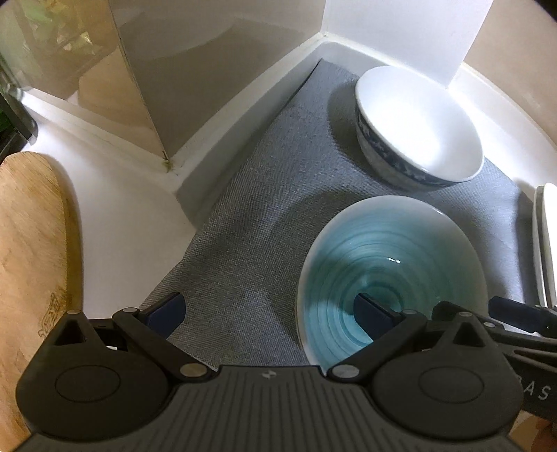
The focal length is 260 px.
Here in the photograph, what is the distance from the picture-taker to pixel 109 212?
0.593 feet

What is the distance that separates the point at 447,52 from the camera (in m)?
0.156

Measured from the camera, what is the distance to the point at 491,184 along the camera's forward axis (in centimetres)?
20.6

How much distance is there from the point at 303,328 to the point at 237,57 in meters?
0.155

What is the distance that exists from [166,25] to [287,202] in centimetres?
13.4

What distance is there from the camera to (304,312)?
11.4 centimetres

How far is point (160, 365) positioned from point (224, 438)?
0.032 meters

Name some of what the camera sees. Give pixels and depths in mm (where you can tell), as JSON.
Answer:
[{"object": "wooden cutting board", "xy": [31, 244]}, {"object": "teal bowl", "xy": [390, 264], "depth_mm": 160}]

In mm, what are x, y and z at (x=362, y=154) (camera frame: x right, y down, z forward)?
(76, -65, 198)

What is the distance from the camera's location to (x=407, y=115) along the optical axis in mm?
190

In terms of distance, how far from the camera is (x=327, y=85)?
0.688 feet

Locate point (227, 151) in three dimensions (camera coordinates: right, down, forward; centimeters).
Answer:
(-2.9, -5.4, 16.4)

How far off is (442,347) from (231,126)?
15.8 centimetres

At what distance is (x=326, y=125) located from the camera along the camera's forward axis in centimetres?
19.7

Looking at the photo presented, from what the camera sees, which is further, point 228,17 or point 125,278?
point 125,278

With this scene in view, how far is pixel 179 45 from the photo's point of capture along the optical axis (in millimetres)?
88
